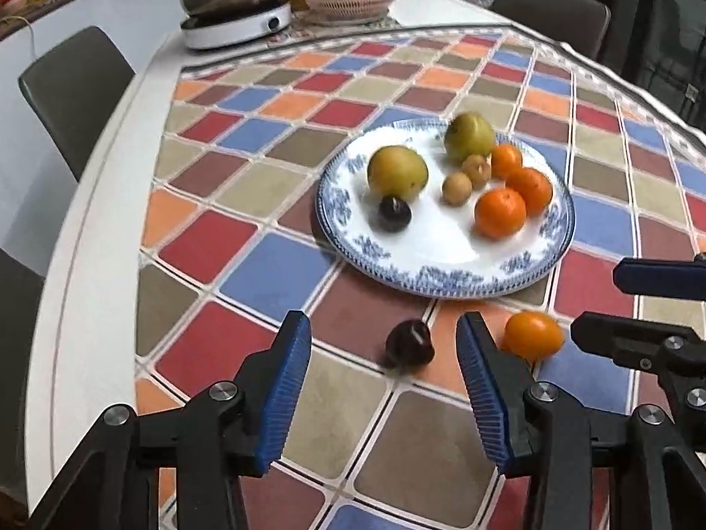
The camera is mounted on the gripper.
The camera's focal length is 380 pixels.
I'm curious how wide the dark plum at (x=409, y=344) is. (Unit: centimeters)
Approximately 2.8 cm.
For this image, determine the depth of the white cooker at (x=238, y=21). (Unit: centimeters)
Depth: 60.9 cm.
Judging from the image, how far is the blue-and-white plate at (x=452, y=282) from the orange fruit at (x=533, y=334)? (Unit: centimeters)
Just about 6.6 cm.
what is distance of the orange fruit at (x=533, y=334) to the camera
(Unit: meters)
0.199 m.
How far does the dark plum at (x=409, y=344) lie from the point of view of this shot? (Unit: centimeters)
Close to 20.2 cm.
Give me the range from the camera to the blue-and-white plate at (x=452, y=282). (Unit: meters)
Maybe 0.244 m.
